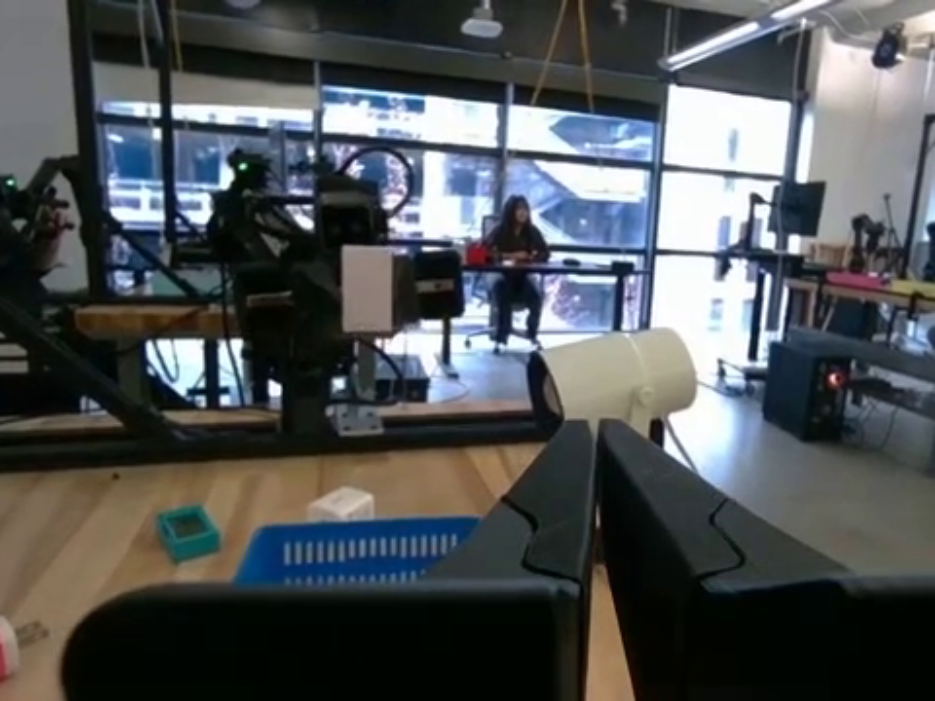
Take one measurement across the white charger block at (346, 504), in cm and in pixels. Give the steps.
True span ≈ 4.9 cm
Opposite edges: (312, 504), (373, 504)
Apparent span = 373 - 312 = 61 px
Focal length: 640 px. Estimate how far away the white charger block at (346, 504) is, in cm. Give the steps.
Distance from the camera = focal length × true span / apparent span = 640 × 4.9 / 61 = 51.4 cm
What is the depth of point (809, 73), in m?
4.580
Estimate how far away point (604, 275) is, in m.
4.484
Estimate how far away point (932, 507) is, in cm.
261.0
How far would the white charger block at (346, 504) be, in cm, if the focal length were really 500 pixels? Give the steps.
Distance from the camera = focal length × true span / apparent span = 500 × 4.9 / 61 = 40.2 cm
